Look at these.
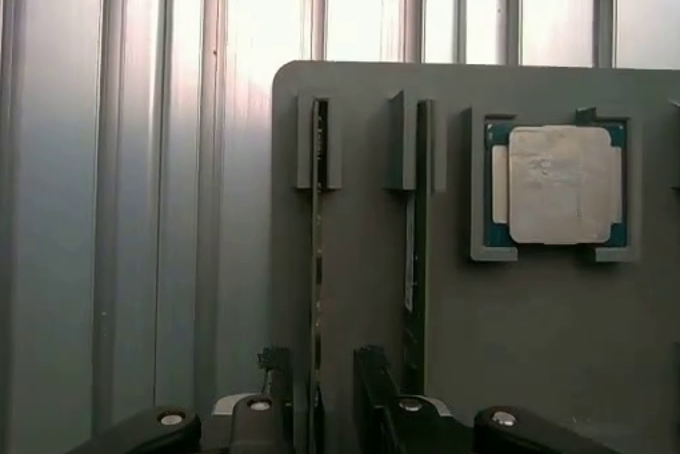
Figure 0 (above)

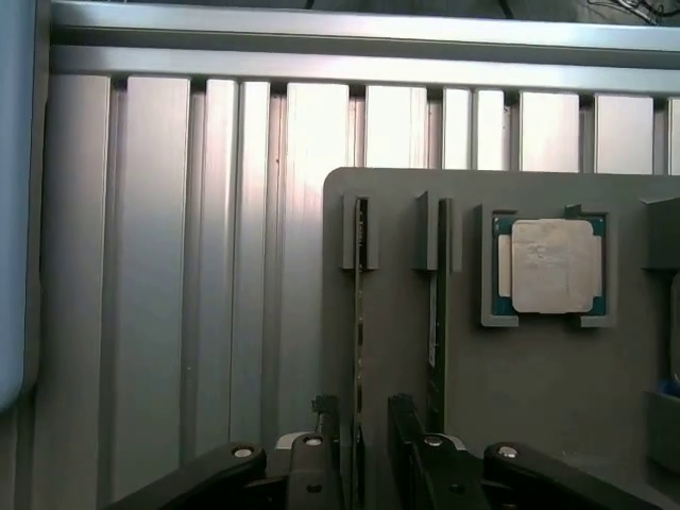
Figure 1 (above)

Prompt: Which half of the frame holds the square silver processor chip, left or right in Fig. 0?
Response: Right

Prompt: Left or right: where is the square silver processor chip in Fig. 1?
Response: Right

